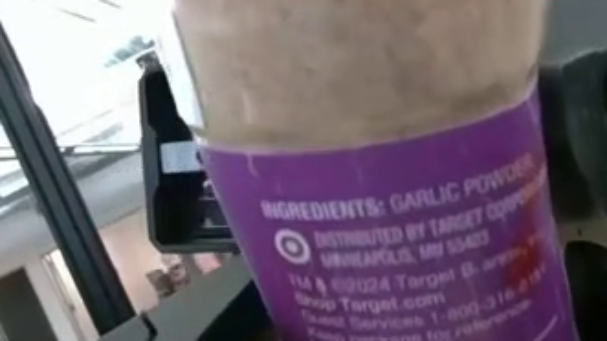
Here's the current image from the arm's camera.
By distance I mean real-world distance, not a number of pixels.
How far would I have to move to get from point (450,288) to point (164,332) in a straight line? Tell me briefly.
approx 1.3 inches
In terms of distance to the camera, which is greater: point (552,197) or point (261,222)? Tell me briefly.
Point (552,197), I'd say.
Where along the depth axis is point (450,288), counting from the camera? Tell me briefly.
2.5 inches, roughly.
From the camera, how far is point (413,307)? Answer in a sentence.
That's 2.5 inches.
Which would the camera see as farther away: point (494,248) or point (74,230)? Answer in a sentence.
That's point (74,230).
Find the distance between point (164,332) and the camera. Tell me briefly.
Around 2.8 inches.
